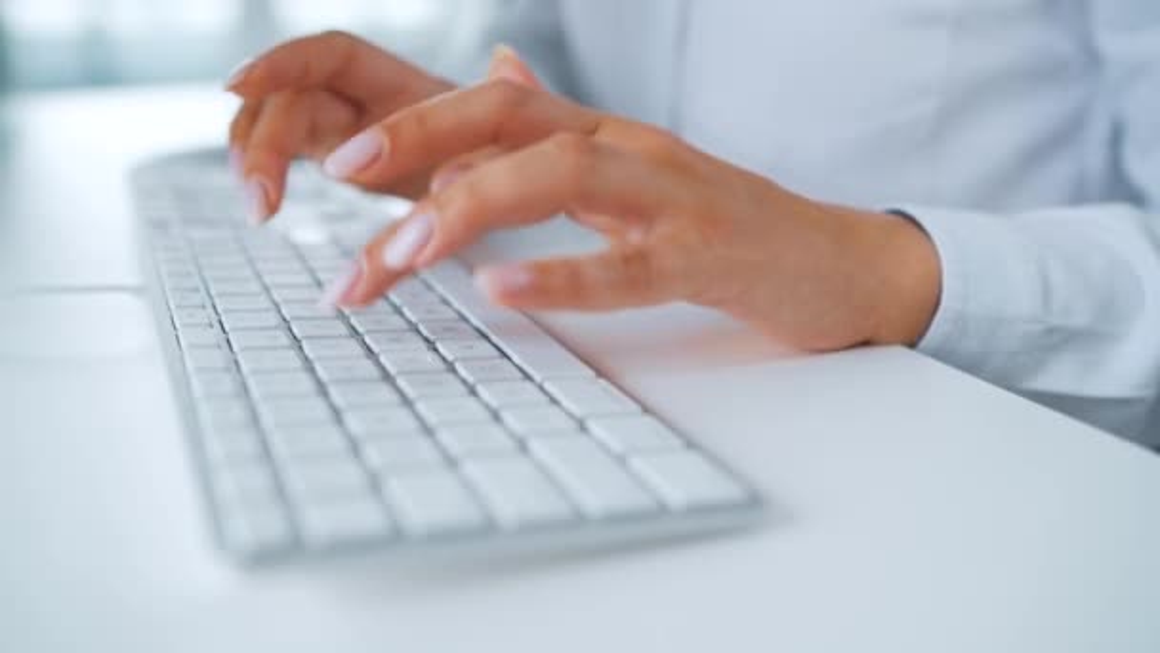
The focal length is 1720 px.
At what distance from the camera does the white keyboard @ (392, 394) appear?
~38.8 centimetres
